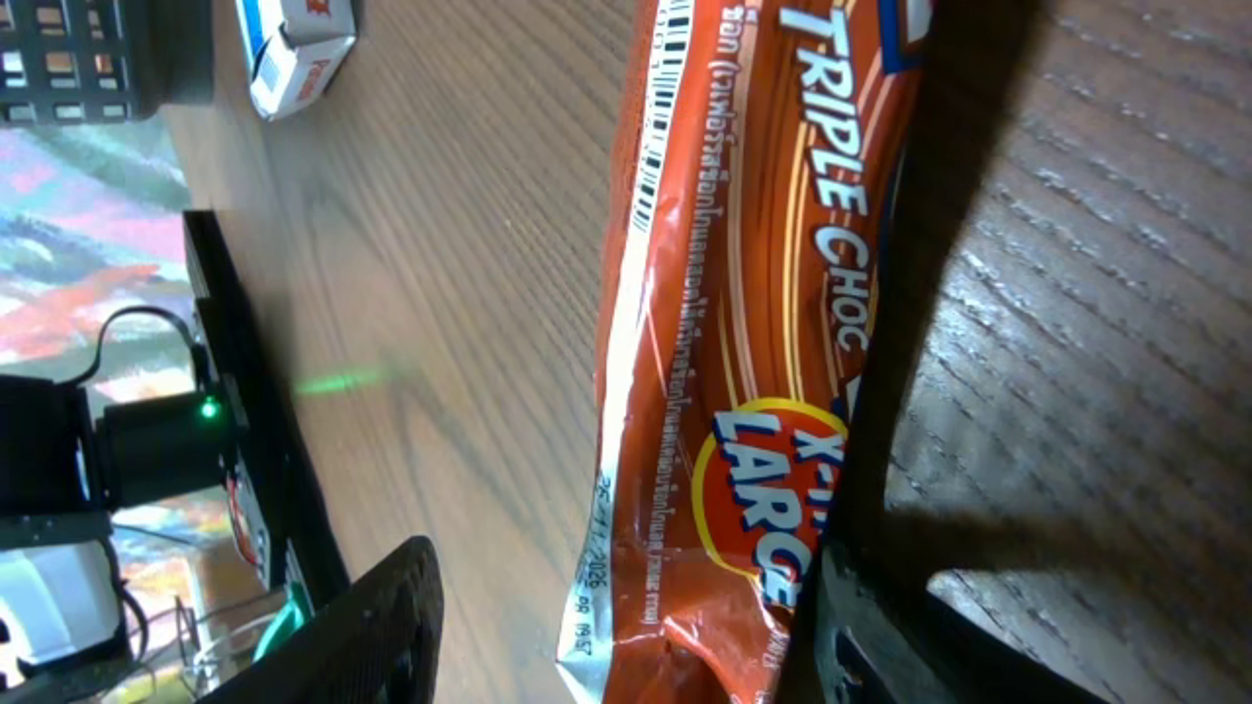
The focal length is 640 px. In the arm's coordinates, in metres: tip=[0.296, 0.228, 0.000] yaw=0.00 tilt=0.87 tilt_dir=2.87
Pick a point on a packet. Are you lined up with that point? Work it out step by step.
Packet: at (771, 81)
Going straight down, the gripper lands at: (619, 582)
Error right in the picture ≈ 0.020 m
Error up in the picture ≈ 0.068 m
Picture right, in the arm's axes = (cos(yaw), sin(yaw)) = (cos(0.00), sin(0.00)) = (1.000, 0.000)
Picture up, in the arm's axes = (-sin(yaw), cos(yaw)) = (0.000, 1.000)
Move = error right · picture right + error up · picture up = 0.020 · (1.000, 0.000) + 0.068 · (0.000, 1.000) = (0.020, 0.068) m
New position = tip + move = (0.296, 0.228) + (0.020, 0.068) = (0.316, 0.296) m
Length of the move = √(0.020² + 0.068²) = 0.071 m
Lined up (within 0.02 m)? 0.071 ≥ 0.02, so no
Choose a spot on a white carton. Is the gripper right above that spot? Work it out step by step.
White carton: at (298, 30)
Going straight down, the gripper lands at: (619, 582)
Error right in the picture ≈ -0.158 m
Error up in the picture ≈ 0.106 m
Picture right, in the arm's axes = (cos(yaw), sin(yaw)) = (cos(0.00), sin(0.00)) = (1.000, 0.000)
Picture up, in the arm's axes = (-sin(yaw), cos(yaw)) = (0.000, 1.000)
Move = error right · picture right + error up · picture up = -0.158 · (1.000, 0.000) + 0.106 · (0.000, 1.000) = (-0.158, 0.106) m
New position = tip + move = (0.296, 0.228) + (-0.158, 0.106) = (0.138, 0.334) m
Length of the move = √((-0.158)² + 0.106²) = 0.190 m
Lined up (within 0.02 m)? 0.190 ≥ 0.02, so no
